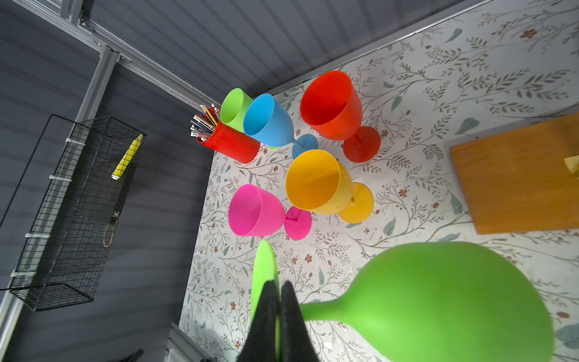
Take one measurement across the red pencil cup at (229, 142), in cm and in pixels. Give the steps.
Real size ≈ 14.4 cm
Edge pixels: (212, 133), (255, 156)
Size in the image = √((255 - 212)² + (156 - 133)²) = 49 px
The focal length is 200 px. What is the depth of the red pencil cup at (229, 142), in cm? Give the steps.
Depth = focal length · real size / size in the image = 200 · 14.4 / 49 = 58.8 cm
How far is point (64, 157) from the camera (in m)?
0.492
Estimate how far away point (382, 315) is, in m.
0.116
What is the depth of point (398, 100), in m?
0.393
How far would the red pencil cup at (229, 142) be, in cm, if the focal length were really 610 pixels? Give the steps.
Depth = focal length · real size / size in the image = 610 · 14.4 / 49 = 179.3 cm
